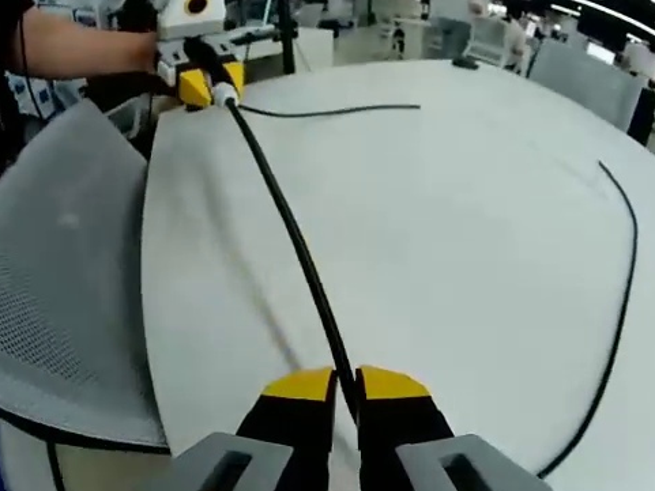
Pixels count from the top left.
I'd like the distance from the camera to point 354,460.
0.133 m
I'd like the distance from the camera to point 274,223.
0.273 m
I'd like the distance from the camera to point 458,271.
0.219 m
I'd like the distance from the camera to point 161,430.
0.149 m
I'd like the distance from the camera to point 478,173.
0.315 m
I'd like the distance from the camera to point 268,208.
0.289 m
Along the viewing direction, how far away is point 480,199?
0.280 m
